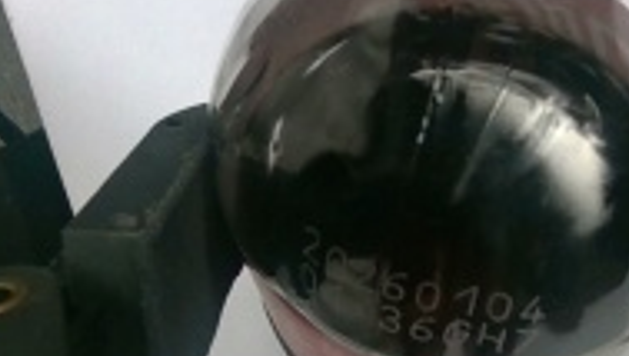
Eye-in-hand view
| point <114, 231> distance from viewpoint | 0.073 m |
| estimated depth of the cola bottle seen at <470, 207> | 0.072 m |
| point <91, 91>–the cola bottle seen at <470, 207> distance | 0.204 m |
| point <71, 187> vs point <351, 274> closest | point <351, 274> |
